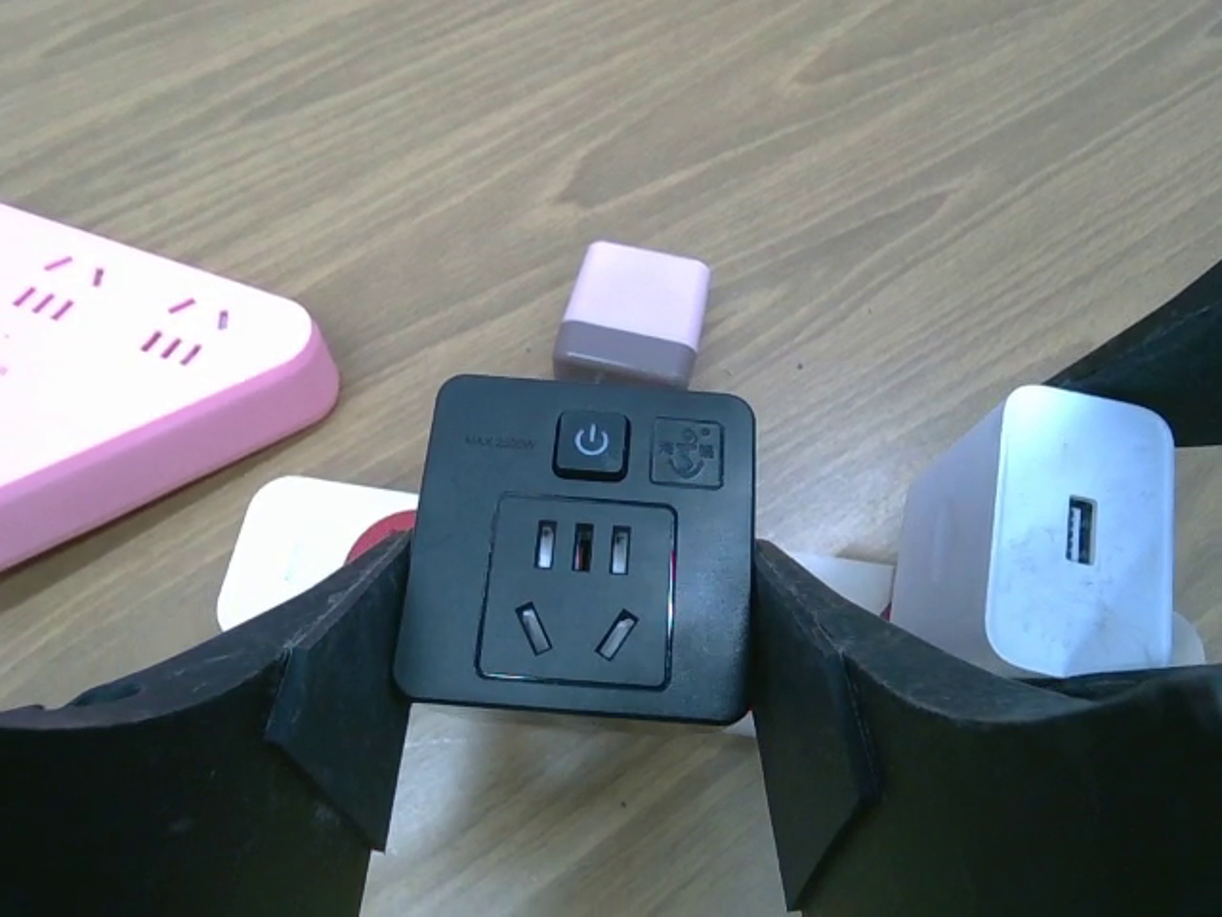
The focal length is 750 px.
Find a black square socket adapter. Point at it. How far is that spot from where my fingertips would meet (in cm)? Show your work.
Where the fingertips would meet: pixel (586, 550), depth ≈ 14.9 cm
Black square socket adapter: pixel (579, 583), depth ≈ 12.3 cm
Forward = object depth − fingertip depth = 12.3 − 14.9 = -2.6 cm
Right of the fingertips ≈ 0.0 cm
Down from the fingertips ≈ 0.3 cm
Straight-line distance = √(forward² + right² + down²) = √((-2.6)² + 0.0² + 0.3²) = 2.6 cm
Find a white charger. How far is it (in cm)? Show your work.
Location: (1037, 539)
Edge pixels: (1032, 386), (1032, 673)
Apparent span = 673 − 386 = 287 px
Physical span ≈ 5.4 cm
Distance from the camera = focal length × physical span / apparent span = 750 × 5.4 / 287 = 14.1 cm
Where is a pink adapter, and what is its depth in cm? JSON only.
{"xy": [149, 371], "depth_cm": 20.1}
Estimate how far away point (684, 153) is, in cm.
27.5
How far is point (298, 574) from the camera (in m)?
0.183
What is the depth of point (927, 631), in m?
0.147
